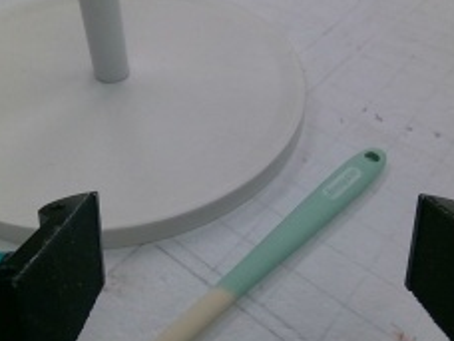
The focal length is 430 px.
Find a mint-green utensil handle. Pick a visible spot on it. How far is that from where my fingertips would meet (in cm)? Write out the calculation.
Where the fingertips would meet: pixel (250, 226), depth: about 11.4 cm
Mint-green utensil handle: pixel (343, 186), depth: about 19.2 cm
Ahead = object depth - fingertip depth = 19.2 - 11.4 = 7.8 cm
Right of the fingertips: about 4.8 cm
Down from the fingertips: about -1.2 cm
Distance = sqrt(ahead^2 + right^2 + down^2) = sqrt(7.8^2 + 4.8^2 + (-1.2)^2) = 9.2 cm
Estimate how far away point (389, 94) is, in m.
0.245
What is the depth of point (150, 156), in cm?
19.6
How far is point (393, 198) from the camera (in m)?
0.196
